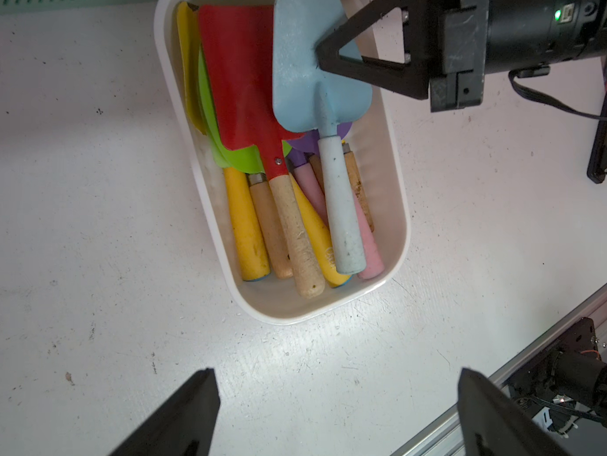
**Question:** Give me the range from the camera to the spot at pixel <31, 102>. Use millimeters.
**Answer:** Approximately 234 mm.

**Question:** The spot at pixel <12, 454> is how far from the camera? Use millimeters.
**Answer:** It's 244 mm away.

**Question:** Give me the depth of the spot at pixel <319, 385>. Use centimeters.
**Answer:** Somewhere near 31.3 cm.

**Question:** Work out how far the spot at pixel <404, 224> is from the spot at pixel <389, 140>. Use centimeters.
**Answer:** They're about 7.1 cm apart.

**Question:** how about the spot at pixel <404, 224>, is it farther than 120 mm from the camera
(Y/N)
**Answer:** Y

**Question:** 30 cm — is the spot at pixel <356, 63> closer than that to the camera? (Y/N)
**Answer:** Y

